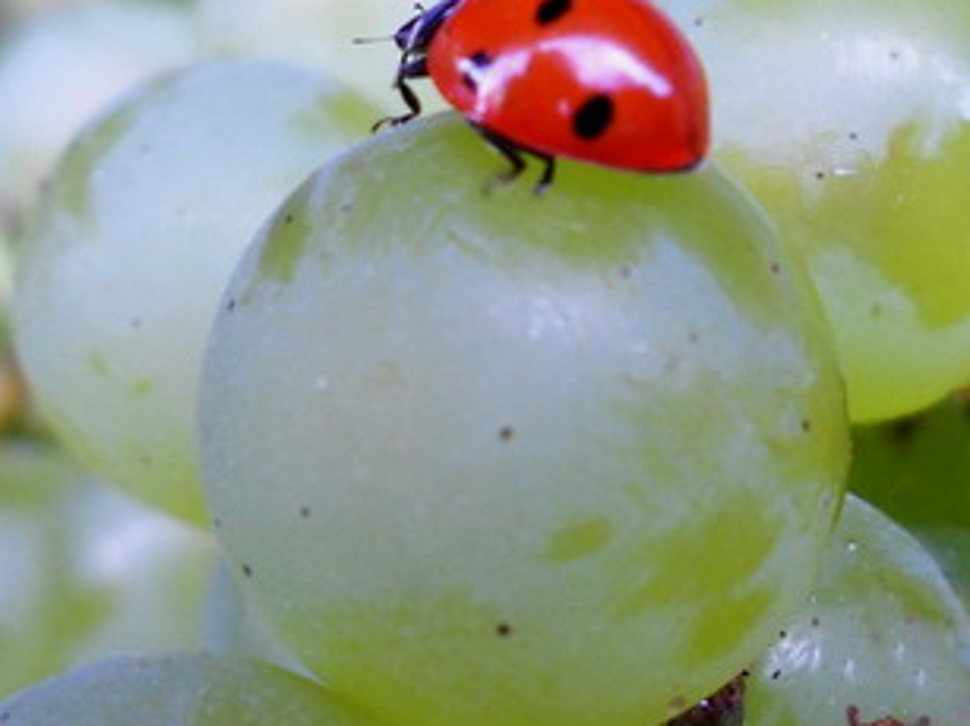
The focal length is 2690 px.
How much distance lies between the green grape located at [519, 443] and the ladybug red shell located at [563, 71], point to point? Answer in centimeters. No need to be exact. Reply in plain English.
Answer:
Between the green grape located at [519, 443] and the ladybug red shell located at [563, 71], the distance is 1 cm.
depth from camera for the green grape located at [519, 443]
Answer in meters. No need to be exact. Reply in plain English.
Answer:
The green grape located at [519, 443] has a depth from the camera of 0.05 m.
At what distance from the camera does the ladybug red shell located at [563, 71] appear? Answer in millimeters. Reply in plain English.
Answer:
Seen from the camera, the ladybug red shell located at [563, 71] lies at a depth of 61 mm.
